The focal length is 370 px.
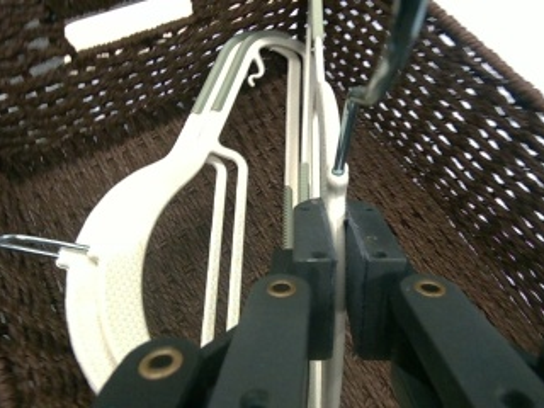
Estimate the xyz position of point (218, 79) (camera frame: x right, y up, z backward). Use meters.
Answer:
(-0.035, 0.083, -0.248)

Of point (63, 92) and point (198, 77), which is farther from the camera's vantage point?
point (198, 77)

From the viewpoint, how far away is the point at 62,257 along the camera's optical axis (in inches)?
6.58

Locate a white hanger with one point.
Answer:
(328, 182)

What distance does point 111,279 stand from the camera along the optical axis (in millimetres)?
167

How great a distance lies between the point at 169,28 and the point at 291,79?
9.7cm

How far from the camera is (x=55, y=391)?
178 millimetres

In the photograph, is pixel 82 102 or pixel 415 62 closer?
pixel 415 62

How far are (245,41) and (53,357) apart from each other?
0.23m

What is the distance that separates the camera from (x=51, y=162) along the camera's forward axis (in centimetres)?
27.4

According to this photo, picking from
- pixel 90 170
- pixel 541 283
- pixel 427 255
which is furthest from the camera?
pixel 90 170

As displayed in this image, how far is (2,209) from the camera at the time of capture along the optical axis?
0.740 ft

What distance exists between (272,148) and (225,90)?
0.06m

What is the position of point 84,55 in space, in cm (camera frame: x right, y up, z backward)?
(-11.8, 9.4, -24.0)

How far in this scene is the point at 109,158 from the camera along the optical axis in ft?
0.91

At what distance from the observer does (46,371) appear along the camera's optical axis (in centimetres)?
18.2

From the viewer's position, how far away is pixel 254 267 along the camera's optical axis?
239 mm

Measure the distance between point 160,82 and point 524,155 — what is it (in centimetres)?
24.6
